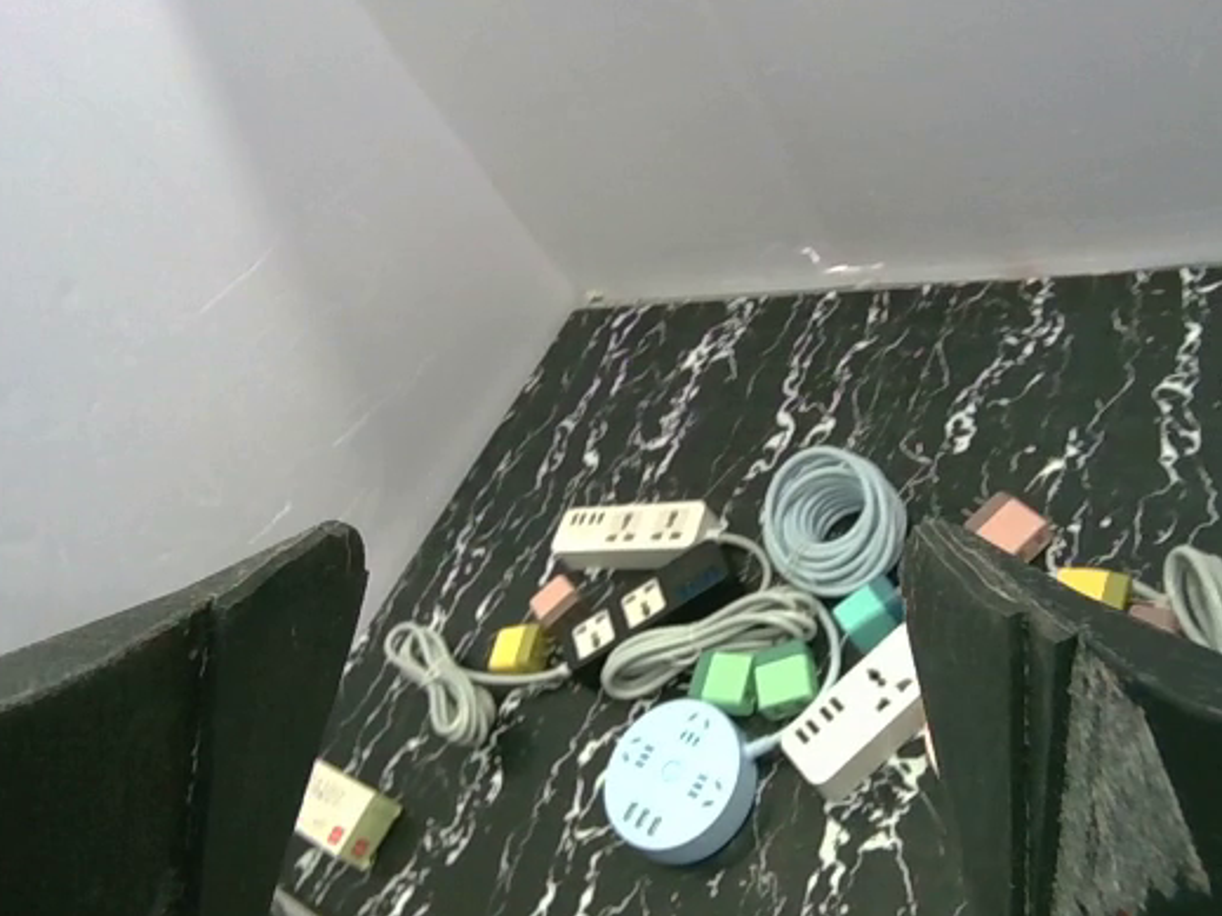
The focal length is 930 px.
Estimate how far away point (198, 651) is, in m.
0.095
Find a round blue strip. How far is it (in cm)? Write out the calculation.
Position in the image: (679, 782)
Opposite edges: (648, 858), (714, 707)
Apparent span = sqrt((714 - 648)^2 + (858 - 707)^2) = 165 px
Actual span: about 10.9 cm
Distance = focal length * actual span / apparent span = 930 * 10.9 / 165 = 61.4 cm
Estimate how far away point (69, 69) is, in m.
0.766
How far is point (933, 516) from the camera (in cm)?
71.7
